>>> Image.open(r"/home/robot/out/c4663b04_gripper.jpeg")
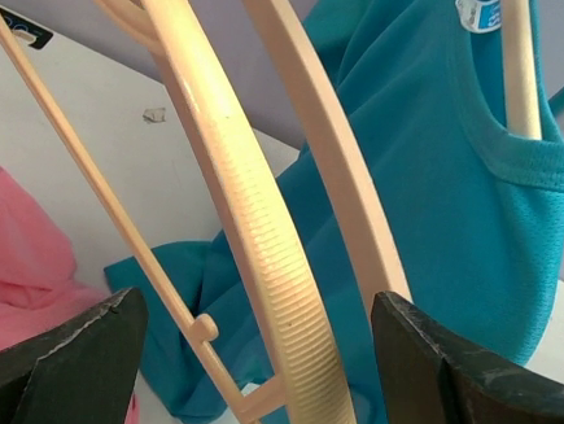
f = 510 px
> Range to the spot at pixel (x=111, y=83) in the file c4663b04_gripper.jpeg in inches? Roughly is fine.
about 24 inches
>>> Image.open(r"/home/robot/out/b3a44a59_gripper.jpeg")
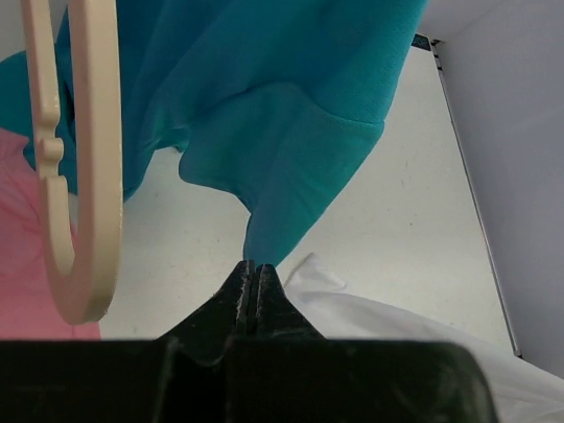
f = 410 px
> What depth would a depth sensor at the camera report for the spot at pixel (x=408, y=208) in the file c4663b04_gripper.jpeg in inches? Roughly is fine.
about 9 inches
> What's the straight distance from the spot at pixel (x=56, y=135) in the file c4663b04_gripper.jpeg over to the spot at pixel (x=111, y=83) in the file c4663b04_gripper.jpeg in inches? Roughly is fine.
about 4 inches
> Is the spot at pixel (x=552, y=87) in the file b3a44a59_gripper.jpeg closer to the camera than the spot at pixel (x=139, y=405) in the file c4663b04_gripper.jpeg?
no
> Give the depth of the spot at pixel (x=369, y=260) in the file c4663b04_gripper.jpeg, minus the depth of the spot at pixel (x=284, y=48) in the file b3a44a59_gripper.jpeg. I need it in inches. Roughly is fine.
-2 inches
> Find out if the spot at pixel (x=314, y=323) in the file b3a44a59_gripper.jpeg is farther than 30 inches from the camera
no
